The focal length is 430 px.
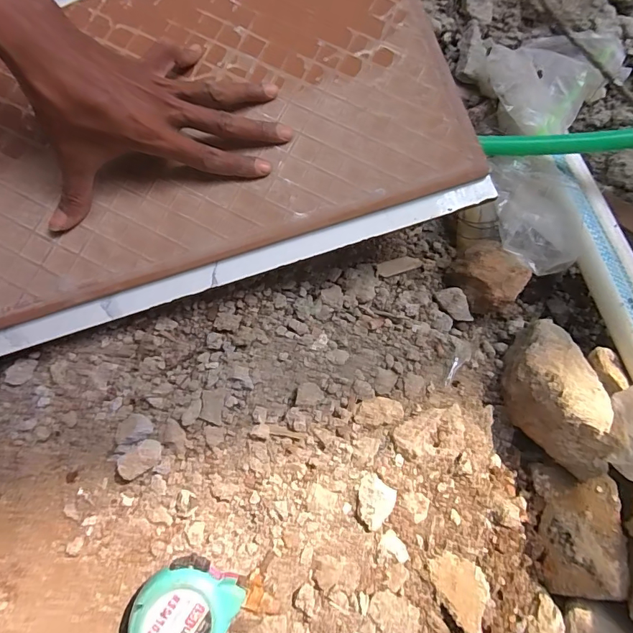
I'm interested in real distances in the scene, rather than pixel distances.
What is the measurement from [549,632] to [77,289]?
470mm

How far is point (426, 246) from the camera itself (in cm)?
46.0

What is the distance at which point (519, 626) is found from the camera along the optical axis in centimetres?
36.9

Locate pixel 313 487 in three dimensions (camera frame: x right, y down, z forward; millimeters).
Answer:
(-1, 138, 362)

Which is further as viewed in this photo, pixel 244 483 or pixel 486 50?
pixel 486 50

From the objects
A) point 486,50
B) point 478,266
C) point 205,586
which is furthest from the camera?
point 486,50

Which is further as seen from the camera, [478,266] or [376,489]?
[478,266]

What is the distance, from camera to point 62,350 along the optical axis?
0.38 m

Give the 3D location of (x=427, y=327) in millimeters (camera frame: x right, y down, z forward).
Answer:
(108, 10, 412)

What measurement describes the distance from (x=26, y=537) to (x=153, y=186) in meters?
0.28

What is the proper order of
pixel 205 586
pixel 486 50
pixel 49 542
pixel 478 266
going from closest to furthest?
pixel 205 586
pixel 49 542
pixel 478 266
pixel 486 50

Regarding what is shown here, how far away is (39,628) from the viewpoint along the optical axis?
1.090 ft

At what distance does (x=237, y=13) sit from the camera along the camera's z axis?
0.36m

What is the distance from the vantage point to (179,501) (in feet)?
1.14

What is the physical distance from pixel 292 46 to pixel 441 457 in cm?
38.1

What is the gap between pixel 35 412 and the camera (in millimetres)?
374

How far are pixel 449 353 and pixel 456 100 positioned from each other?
0.763ft

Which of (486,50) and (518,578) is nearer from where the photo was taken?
(518,578)

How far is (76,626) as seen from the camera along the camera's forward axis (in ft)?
1.09

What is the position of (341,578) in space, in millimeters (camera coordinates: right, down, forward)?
(21, 200, 344)

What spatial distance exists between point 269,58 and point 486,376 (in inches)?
14.33

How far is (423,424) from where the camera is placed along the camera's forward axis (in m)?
0.38

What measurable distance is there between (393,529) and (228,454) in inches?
5.93
